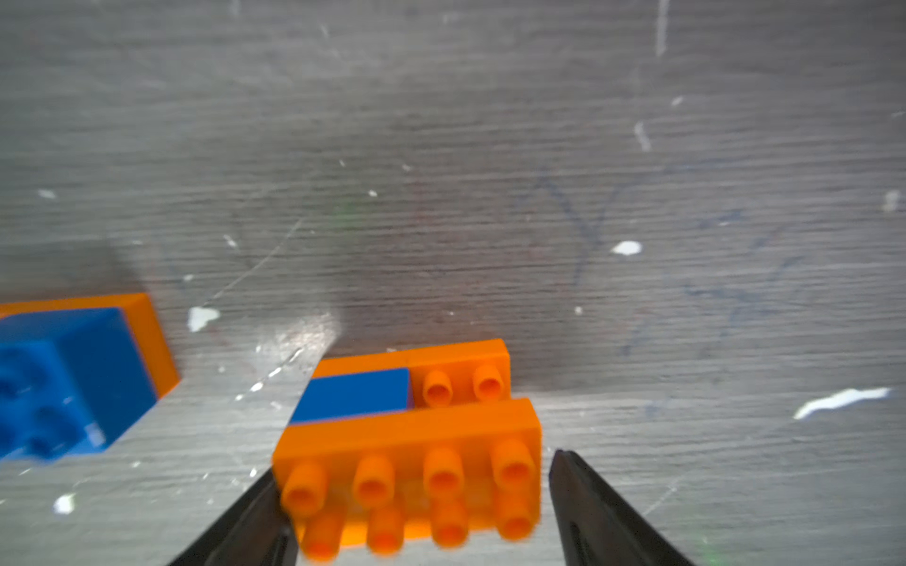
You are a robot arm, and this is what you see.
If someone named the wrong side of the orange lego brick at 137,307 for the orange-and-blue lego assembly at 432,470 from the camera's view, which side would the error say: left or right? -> Left.
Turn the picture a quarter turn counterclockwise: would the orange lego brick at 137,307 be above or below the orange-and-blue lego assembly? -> Below.
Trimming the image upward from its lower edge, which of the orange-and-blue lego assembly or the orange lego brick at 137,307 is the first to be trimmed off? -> The orange-and-blue lego assembly.
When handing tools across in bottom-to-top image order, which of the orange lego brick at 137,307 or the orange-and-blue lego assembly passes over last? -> The orange lego brick.
